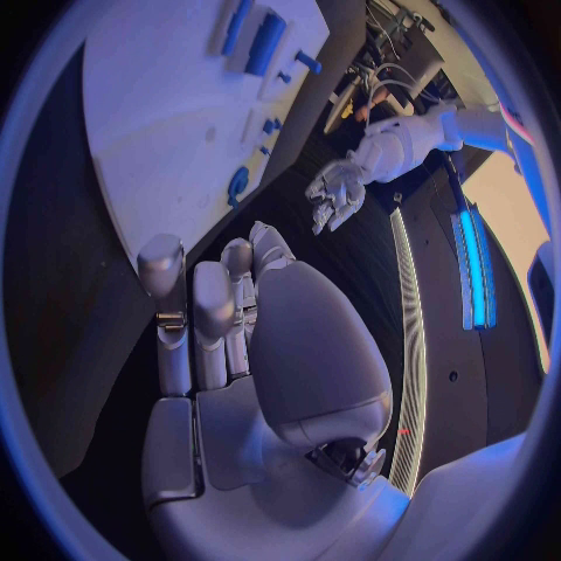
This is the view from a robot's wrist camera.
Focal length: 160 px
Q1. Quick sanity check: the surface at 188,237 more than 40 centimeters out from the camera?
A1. Nope.

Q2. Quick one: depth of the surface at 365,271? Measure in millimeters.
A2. 1382 millimeters.

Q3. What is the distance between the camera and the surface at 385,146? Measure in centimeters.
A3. 24.2 centimeters.

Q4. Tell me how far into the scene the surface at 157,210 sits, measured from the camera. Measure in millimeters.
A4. 147 millimeters.

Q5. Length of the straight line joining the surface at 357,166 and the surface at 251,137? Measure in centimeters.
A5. 24.8 centimeters.

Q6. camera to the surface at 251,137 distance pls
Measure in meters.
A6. 0.236 meters.

